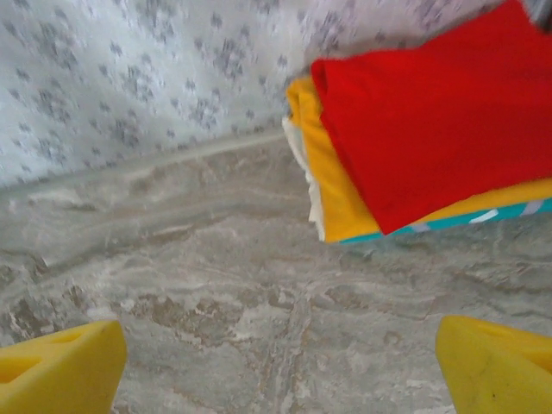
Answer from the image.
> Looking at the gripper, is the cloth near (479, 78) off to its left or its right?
Right for the cloth near (479, 78).
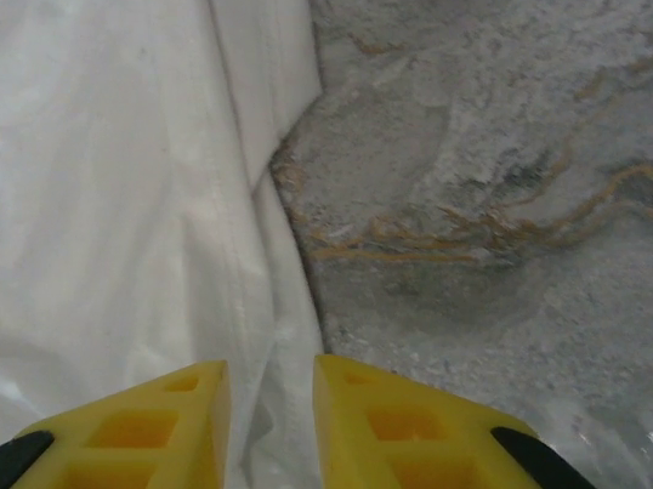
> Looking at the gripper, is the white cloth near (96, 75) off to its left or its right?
Left for the white cloth near (96, 75).
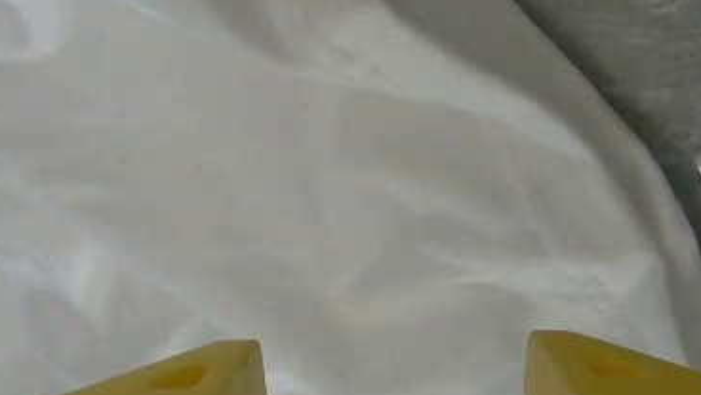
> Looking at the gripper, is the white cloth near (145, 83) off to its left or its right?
Left for the white cloth near (145, 83).
